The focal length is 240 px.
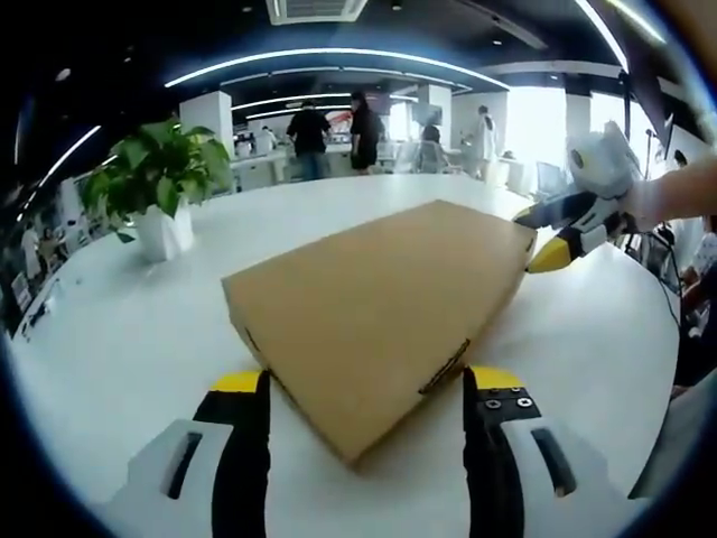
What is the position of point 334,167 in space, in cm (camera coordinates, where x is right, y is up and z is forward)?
(-41.2, 125.8, 279.3)

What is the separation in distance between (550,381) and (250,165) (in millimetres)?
3161

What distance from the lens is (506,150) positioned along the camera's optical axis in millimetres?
3918

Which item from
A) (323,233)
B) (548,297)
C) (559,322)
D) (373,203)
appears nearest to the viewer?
(559,322)

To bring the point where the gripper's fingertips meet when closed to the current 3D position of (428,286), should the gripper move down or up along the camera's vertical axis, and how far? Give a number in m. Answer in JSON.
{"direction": "up", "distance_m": 0.038}

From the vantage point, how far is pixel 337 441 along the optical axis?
0.07 meters

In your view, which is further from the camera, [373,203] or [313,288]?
[373,203]

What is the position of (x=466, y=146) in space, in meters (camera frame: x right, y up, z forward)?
(1.561, 1.893, 3.132)

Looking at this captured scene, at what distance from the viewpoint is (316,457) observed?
125mm

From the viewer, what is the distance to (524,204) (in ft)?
2.25

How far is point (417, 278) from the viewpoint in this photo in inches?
5.98

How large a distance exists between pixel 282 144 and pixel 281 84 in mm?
1674

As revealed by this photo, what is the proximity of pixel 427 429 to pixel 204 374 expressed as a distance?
209mm

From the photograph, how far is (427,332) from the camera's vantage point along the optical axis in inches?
4.42

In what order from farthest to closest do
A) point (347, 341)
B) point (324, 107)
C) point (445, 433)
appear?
point (324, 107)
point (445, 433)
point (347, 341)

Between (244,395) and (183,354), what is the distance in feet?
0.64

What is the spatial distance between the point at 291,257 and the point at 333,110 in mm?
6239

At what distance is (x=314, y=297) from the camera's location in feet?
0.45

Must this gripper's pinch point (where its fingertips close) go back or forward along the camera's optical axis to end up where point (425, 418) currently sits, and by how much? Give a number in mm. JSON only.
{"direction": "forward", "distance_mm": 27}

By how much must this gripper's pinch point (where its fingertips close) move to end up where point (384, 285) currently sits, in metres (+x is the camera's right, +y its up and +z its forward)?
(0.014, 0.039, 0.022)

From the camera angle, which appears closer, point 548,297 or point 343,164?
point 548,297

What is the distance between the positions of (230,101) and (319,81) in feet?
7.41

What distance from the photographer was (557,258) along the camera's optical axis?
170 millimetres

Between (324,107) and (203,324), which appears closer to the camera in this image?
(203,324)

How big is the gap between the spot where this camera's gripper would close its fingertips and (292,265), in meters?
0.08

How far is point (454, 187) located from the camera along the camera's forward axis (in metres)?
0.83

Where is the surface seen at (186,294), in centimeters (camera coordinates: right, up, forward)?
(-27.7, -4.1, 28.4)
